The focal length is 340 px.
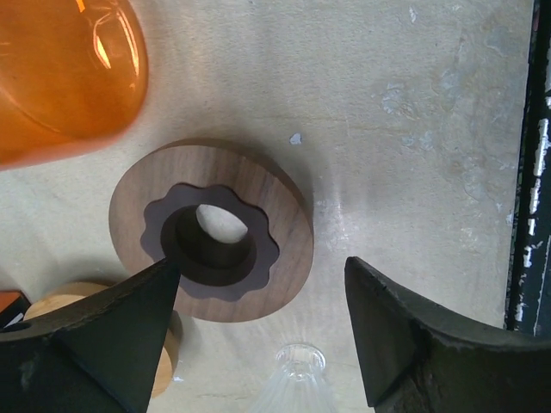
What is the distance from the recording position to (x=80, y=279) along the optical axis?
0.719 ft

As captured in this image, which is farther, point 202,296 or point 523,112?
point 202,296

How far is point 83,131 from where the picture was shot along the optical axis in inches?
6.59

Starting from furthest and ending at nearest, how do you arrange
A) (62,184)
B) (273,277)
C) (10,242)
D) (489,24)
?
1. (10,242)
2. (62,184)
3. (273,277)
4. (489,24)

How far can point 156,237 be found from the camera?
161mm

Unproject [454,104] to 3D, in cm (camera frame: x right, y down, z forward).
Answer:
(7.5, -4.5, 14.2)

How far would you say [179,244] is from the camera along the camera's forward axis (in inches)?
6.78

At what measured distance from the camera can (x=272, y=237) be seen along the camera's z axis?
0.504 ft

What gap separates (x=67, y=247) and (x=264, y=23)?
17.6 cm

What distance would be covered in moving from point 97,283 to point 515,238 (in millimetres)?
247

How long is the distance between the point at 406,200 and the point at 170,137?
121mm

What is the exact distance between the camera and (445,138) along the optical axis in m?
0.149

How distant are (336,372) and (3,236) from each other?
23.6cm

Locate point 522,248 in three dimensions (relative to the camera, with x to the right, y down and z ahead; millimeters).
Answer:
(123, 20, 168)

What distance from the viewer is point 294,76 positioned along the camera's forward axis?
0.145m

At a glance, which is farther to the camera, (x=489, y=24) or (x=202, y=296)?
(x=202, y=296)

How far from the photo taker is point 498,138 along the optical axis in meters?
0.146
